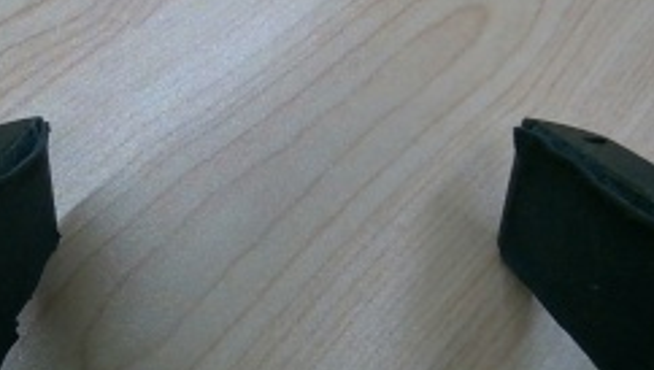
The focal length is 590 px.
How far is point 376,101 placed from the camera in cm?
11.6

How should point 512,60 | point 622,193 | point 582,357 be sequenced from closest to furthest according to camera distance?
point 622,193 < point 582,357 < point 512,60

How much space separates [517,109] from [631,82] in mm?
25

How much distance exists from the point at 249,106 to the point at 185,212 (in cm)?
2.4

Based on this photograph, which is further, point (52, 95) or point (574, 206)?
point (52, 95)

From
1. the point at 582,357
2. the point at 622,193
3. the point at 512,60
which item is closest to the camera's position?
the point at 622,193

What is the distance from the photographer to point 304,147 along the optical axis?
110 millimetres

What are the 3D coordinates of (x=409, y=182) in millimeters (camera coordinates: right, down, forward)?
(14, -1, 110)

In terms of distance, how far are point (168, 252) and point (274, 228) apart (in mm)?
19

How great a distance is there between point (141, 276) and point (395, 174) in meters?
0.049

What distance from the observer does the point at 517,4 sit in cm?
13.0

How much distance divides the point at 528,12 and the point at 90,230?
9.9 centimetres

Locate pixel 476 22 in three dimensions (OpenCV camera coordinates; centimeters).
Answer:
(3.1, -3.4, 12.7)

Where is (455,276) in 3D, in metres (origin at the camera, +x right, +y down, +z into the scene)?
(0.021, 0.016, 0.104)

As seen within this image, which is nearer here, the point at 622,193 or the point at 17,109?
the point at 622,193

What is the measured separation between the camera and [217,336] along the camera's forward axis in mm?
94

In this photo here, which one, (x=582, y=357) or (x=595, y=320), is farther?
(x=582, y=357)

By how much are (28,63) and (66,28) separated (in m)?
0.011

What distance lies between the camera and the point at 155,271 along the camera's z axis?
0.316 ft

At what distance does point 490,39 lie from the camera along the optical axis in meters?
0.126

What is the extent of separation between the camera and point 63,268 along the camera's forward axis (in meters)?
0.094

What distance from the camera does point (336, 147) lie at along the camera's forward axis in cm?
11.1

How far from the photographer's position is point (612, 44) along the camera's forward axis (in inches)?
5.08
